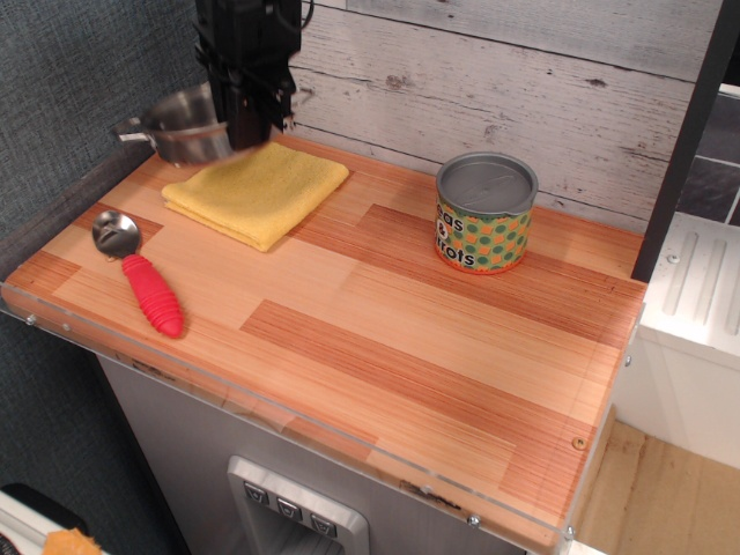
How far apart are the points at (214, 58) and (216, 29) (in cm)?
4.0
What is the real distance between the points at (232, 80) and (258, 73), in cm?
3.4
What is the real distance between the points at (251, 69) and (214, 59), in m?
0.052
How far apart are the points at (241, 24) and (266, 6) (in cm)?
1.9
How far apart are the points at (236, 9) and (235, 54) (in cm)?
2.8
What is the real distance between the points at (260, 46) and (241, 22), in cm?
2.2
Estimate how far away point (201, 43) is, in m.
0.458
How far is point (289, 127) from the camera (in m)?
0.422
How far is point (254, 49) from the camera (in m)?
0.415
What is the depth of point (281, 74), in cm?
41.5
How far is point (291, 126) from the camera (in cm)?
42.3
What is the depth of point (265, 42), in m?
0.417
